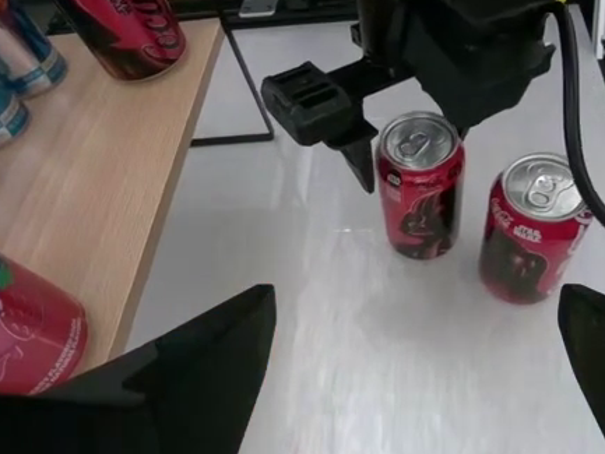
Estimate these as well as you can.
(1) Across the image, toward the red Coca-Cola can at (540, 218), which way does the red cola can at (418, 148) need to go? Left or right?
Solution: right
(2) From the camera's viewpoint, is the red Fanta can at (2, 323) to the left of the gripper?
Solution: yes
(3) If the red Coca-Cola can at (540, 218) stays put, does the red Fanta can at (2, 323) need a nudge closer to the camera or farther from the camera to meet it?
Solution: farther
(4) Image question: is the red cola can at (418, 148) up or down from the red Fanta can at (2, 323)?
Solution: up
